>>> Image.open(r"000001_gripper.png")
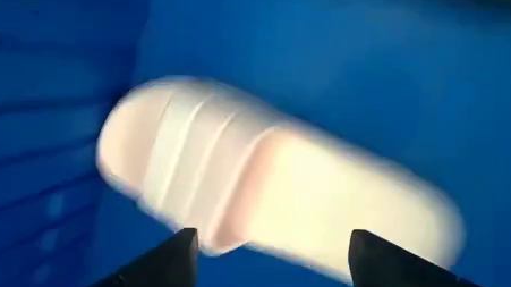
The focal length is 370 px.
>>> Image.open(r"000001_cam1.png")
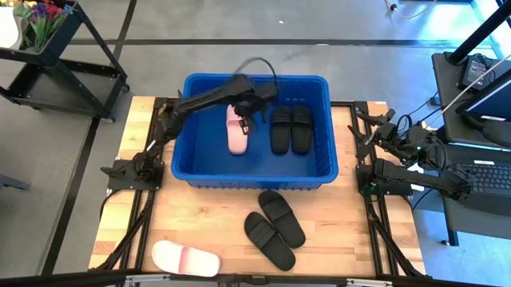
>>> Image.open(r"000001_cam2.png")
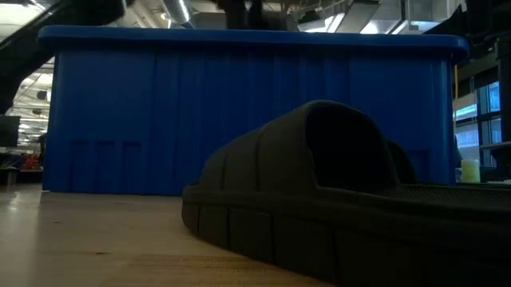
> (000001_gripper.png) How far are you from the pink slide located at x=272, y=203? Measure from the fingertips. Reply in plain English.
Close to 138 millimeters.
